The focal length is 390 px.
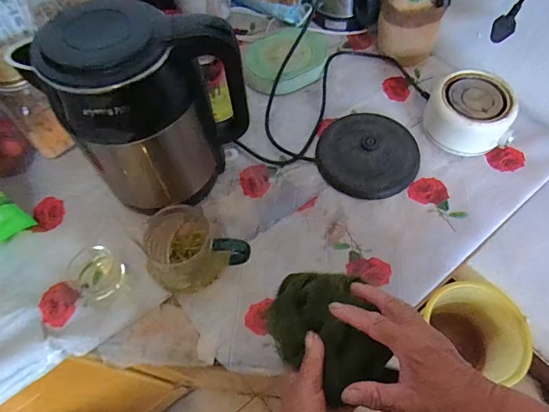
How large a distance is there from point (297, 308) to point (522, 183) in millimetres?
391

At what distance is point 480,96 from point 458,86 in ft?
0.11

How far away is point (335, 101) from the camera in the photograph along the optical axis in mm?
650

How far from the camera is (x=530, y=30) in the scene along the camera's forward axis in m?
0.55

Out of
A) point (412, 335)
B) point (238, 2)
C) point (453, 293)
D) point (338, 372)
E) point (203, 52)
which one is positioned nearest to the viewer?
point (412, 335)

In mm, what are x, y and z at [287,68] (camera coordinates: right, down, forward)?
(22, -224, 639)

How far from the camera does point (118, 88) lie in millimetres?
401

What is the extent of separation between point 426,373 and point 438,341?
2.9cm

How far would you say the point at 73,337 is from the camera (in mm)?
483

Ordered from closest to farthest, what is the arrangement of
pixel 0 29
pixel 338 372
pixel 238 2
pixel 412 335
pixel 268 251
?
pixel 412 335, pixel 338 372, pixel 268 251, pixel 0 29, pixel 238 2

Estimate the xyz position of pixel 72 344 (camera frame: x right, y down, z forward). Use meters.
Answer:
(-0.239, 0.164, 0.480)

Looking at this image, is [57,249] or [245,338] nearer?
[245,338]

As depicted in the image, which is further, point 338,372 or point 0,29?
point 0,29

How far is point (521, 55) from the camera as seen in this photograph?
0.58m

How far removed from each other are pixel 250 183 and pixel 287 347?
0.903ft

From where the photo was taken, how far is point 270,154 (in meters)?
0.59

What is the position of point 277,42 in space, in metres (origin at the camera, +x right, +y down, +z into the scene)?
(0.007, -0.285, 0.685)

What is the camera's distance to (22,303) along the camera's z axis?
0.50m

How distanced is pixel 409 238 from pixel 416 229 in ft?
0.06

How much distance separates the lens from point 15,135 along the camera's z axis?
582 millimetres

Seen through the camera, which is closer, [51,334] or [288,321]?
[288,321]

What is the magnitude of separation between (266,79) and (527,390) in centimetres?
101.1

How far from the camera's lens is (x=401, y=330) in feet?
1.01
